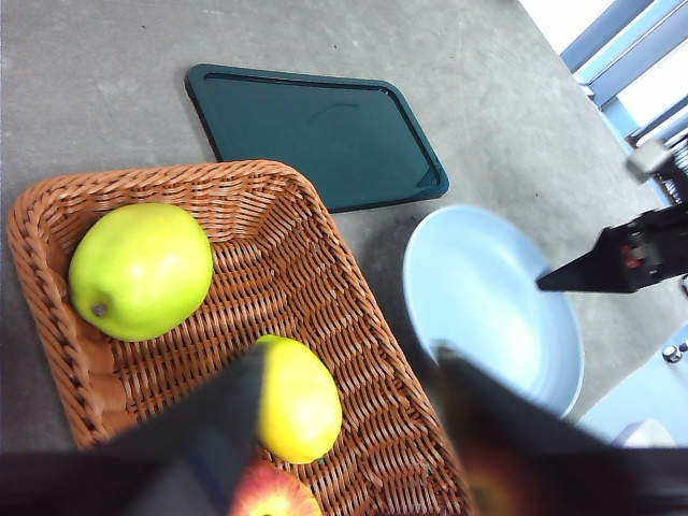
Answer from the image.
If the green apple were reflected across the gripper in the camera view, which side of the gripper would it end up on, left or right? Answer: right
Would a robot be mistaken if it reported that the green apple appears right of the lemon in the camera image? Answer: yes
